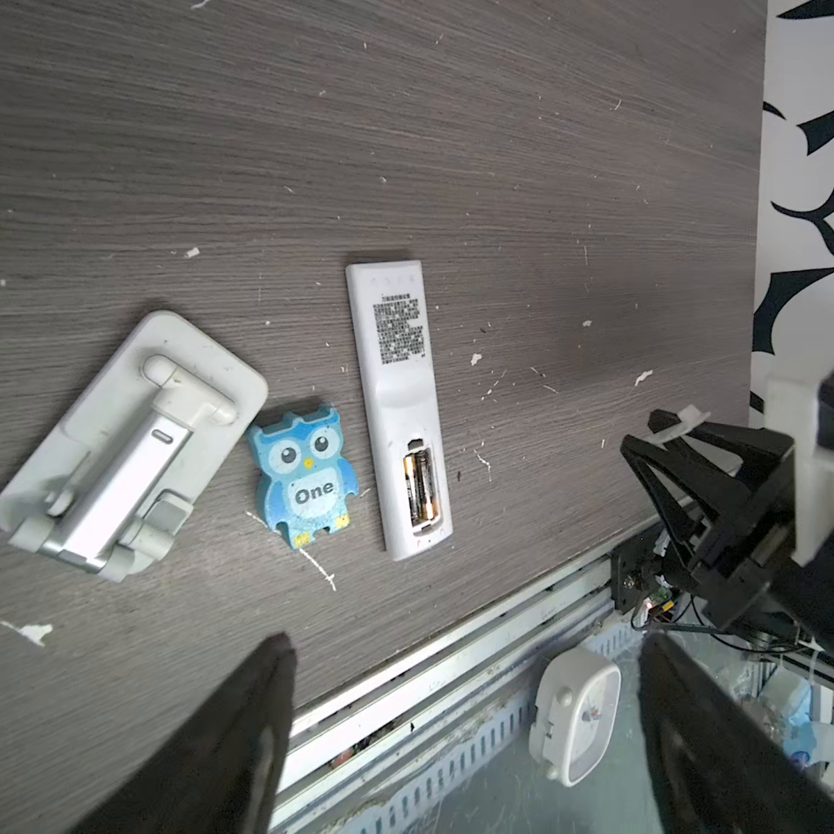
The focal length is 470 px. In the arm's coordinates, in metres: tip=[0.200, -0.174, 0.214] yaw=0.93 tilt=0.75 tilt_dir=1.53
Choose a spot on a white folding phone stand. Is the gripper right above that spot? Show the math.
White folding phone stand: pixel (96, 505)
Spot straight below the gripper: (228, 474)
Offset right in the picture ≈ -0.057 m
Offset up in the picture ≈ 0.000 m
Picture right, in the arm's axes = (cos(yaw), sin(yaw)) = (cos(0.93), sin(0.93)) = (0.598, 0.802)
Picture up, in the arm's axes = (-sin(yaw), cos(yaw)) = (-0.802, 0.598)
Move = offset right × picture right + offset up × picture up = -0.057 × (0.598, 0.802) + 0.000 × (-0.802, 0.598) = (-0.034, -0.046) m
Goal = tip + move = (0.200, -0.174) + (-0.034, -0.046) = (0.166, -0.220) m
Length of the move = √((-0.034)² + (-0.046)²) = 0.057 m
Lined up (within 0.02 m)? 0.057 ≥ 0.02, so no
